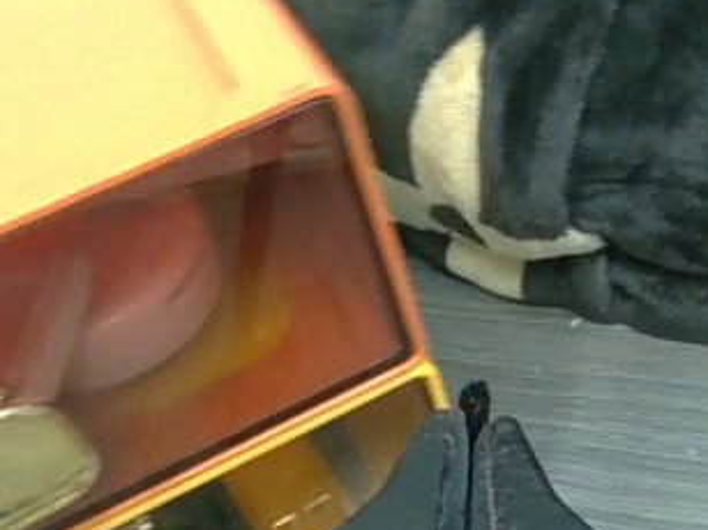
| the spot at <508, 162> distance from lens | 32 cm |
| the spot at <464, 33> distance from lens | 32 cm |
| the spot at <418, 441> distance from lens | 13 cm |
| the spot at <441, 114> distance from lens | 34 cm |
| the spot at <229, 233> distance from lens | 18 cm |
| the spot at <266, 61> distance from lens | 17 cm |
